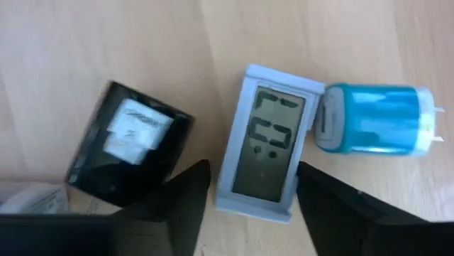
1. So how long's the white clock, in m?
0.055 m
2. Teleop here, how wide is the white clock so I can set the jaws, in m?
0.029 m
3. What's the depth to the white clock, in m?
0.088 m
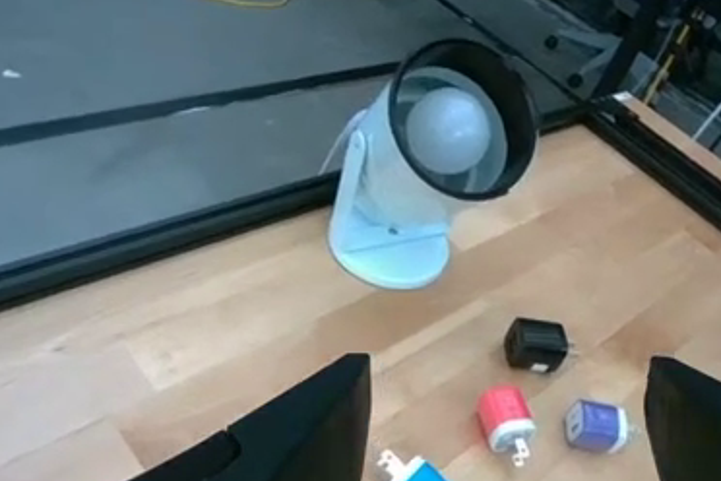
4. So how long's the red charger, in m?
0.054 m
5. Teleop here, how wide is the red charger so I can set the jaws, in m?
0.034 m
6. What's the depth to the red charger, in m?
0.421 m
